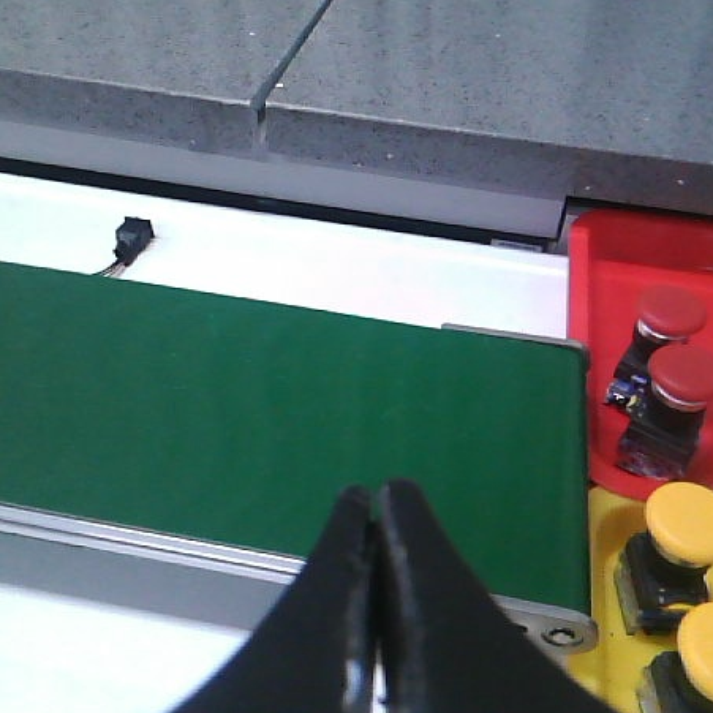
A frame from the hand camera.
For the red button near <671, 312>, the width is 3 centimetres.
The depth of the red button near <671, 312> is 42 centimetres.
